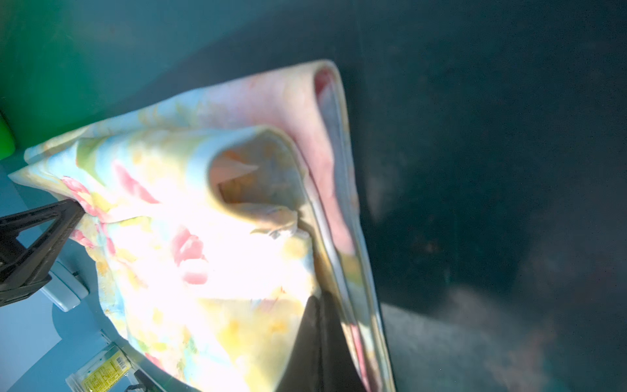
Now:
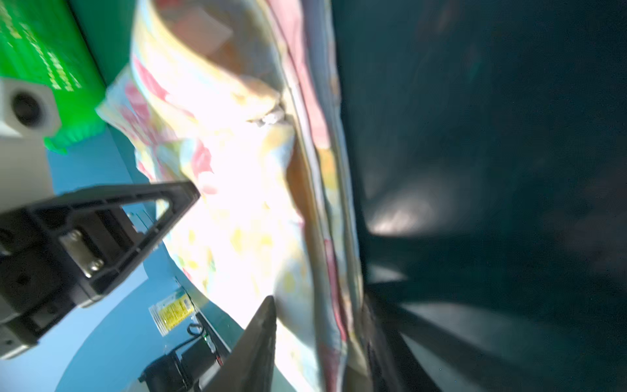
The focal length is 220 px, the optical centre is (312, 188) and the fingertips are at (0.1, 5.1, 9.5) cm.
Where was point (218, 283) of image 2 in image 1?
[202, 367]
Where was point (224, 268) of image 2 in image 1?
[211, 353]
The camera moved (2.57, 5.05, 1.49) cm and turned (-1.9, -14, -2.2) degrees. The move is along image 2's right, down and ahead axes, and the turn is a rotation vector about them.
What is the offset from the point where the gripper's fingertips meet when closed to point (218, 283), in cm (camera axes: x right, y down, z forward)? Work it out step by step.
Same point in image 1: (202, 367)
Lens distortion: small, but non-square pixels can throw off triangulation
Depth by eye ≈ 17.9 cm
Right of the camera ≈ -7.6 cm
Down from the camera ≈ 7.2 cm
Offset = (right, down, depth) - fingertips = (-7.6, 7.2, 17.9) - (0.1, 5.1, 9.5) = (-7.7, 2.1, 8.4) cm
Would closing now pinch that exact spot? no
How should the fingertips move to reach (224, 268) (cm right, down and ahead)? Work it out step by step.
Same point in image 1: (211, 353)
Lens distortion: small
With the camera's turn undone = (211, 353) rotated by (1.9, 14, 2.2) degrees = (267, 327)
Parallax in y = 327 - 268 = 59 px
Pixels from centre = 327 - 188 = 139 px
Depth = (focal length × move down - pixels from centre × move ahead) / parallax = (220 × 5.05 - 139 × 1.49) / 59 = (1111 - 207.11) / 59 = 903.89 / 59 = 15.3 cm
Right of the camera ≈ -6.1 cm
Down from the camera ≈ 5.2 cm
Offset = (right, down, depth) - fingertips = (-6.1, 5.2, 15.3) - (0.1, 5.1, 9.5) = (-6.2, 0.1, 5.8) cm
Would closing now pinch that exact spot? no
